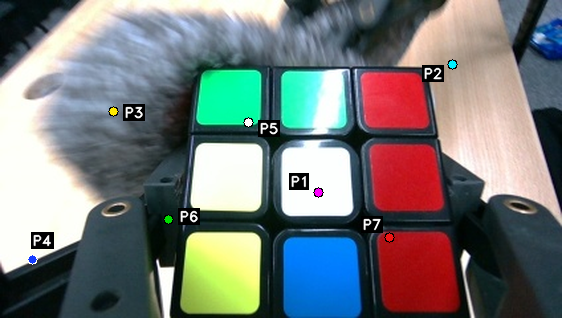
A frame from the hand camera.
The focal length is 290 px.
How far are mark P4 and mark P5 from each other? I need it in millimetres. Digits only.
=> 254
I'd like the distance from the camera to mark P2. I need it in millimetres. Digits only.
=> 256
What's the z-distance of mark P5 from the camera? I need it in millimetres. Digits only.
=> 80
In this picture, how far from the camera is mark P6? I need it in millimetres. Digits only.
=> 75
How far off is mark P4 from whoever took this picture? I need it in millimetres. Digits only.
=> 226
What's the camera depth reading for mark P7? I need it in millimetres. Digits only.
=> 69
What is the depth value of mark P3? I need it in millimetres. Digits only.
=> 90
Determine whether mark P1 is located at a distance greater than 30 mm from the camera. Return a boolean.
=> True
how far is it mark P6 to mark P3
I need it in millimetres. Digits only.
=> 42
